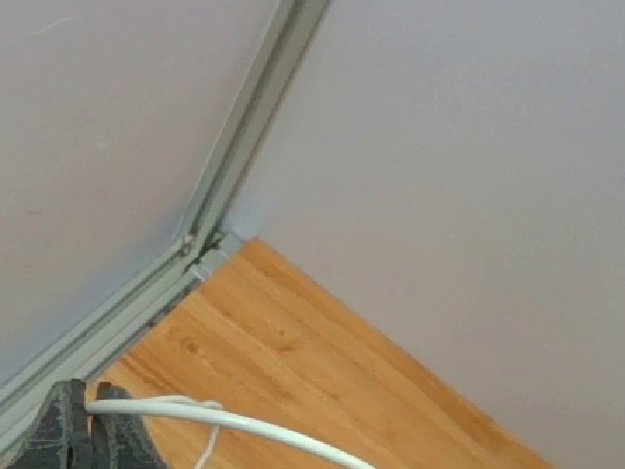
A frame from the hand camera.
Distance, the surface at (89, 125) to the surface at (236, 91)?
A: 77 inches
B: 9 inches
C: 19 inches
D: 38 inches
B

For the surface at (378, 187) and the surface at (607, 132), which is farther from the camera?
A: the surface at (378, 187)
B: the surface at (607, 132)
A

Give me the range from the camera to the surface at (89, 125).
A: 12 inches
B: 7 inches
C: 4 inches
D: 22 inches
D

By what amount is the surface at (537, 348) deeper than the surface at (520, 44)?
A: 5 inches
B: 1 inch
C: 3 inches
A

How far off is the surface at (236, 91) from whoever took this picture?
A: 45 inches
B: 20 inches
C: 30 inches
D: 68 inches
C

